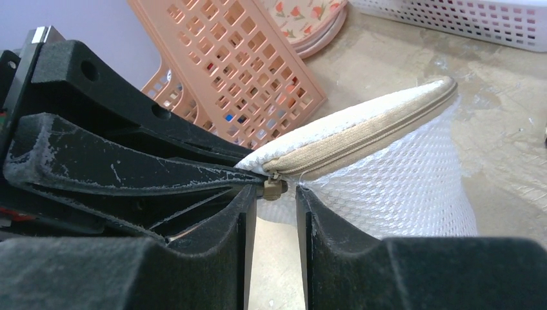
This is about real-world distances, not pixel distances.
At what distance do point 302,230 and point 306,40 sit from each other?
1.354 feet

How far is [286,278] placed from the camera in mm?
341

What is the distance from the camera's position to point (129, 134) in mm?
116

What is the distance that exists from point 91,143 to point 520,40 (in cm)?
38.5

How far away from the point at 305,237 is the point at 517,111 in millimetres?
304

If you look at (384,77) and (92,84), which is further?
(384,77)

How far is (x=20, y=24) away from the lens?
53.1cm

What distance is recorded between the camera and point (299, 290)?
32.7 centimetres

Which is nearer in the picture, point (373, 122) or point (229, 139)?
point (373, 122)

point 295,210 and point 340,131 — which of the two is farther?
point 295,210

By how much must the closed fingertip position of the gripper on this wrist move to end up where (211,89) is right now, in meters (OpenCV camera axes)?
(-0.076, -0.096, 0.171)

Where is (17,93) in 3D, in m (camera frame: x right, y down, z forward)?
(-0.084, -0.021, 0.088)

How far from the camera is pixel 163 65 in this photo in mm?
575

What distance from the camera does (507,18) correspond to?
0.864 ft

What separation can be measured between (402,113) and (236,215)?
0.266ft

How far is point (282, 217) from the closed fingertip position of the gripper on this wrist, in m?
0.028

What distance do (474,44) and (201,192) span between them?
0.374 meters

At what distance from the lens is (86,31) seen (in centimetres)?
59.0

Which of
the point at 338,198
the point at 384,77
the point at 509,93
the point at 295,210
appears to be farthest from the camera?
the point at 384,77

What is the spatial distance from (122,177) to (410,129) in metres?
0.120

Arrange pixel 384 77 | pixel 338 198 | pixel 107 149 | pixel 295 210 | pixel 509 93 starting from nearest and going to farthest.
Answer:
pixel 107 149 < pixel 338 198 < pixel 295 210 < pixel 509 93 < pixel 384 77

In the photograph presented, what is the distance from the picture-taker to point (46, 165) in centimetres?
8.1

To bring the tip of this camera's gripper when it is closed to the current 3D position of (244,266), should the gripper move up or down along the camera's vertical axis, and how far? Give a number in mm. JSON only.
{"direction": "down", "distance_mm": 22}

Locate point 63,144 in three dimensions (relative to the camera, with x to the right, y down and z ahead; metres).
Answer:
(-0.068, -0.005, 0.087)

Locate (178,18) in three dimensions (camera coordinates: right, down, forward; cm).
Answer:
(-9.6, -13.4, 26.4)

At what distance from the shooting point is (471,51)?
1.095 ft

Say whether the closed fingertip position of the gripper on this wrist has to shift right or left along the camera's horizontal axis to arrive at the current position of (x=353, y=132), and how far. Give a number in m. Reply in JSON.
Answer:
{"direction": "right", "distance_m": 0.034}
